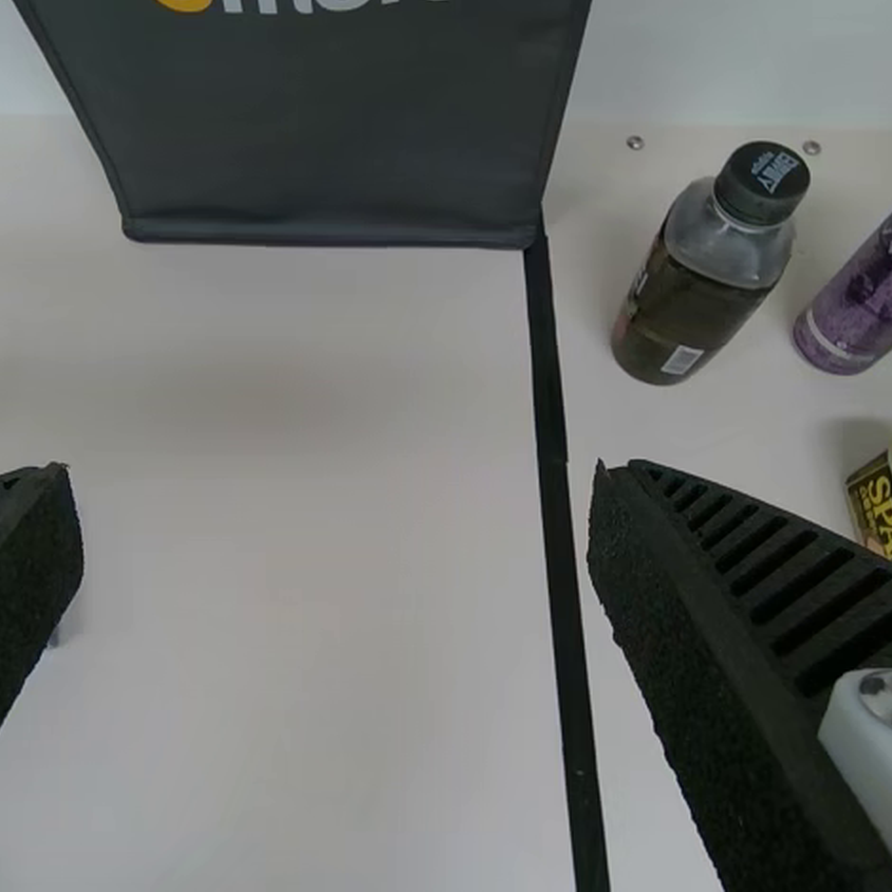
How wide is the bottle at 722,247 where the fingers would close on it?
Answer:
Roughly 65 millimeters.
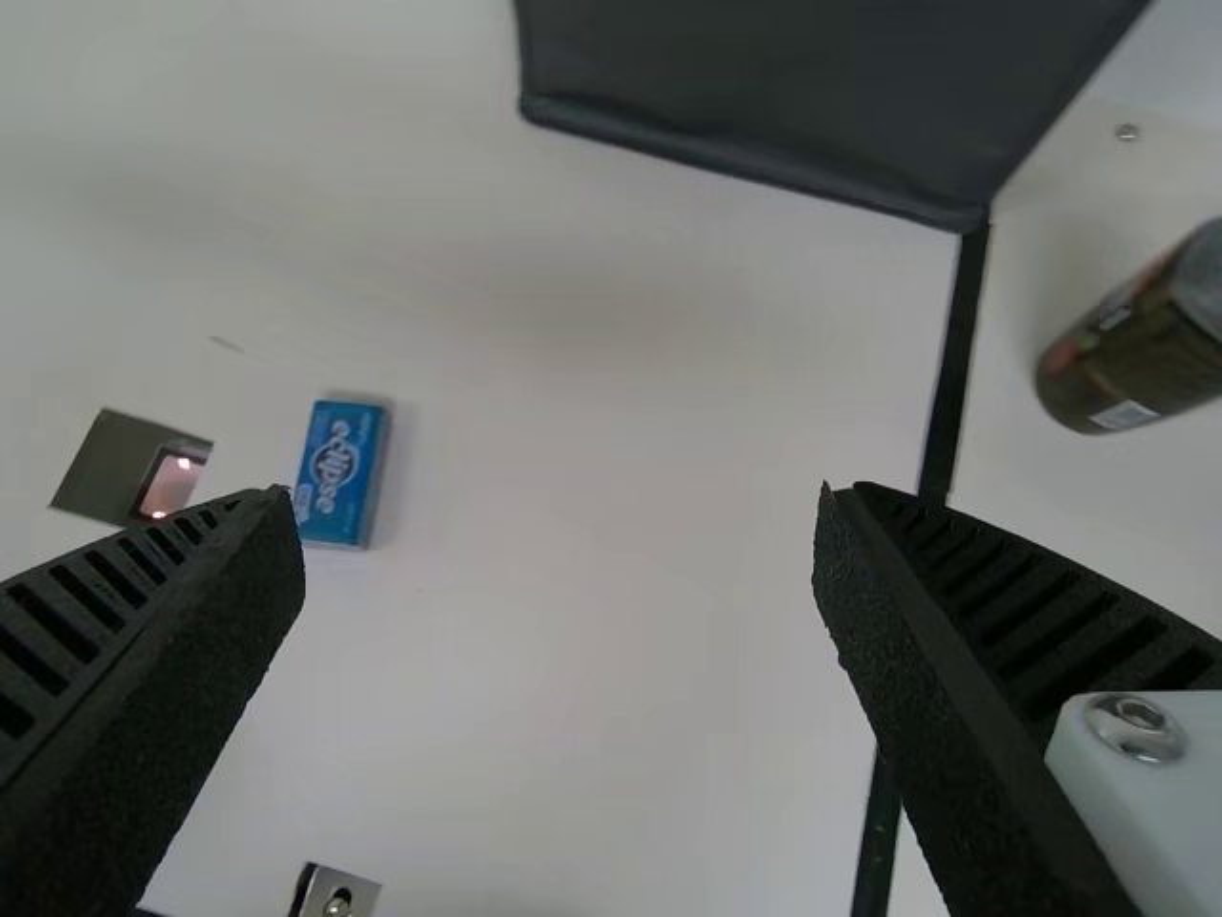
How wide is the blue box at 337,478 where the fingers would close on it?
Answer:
Roughly 40 millimeters.
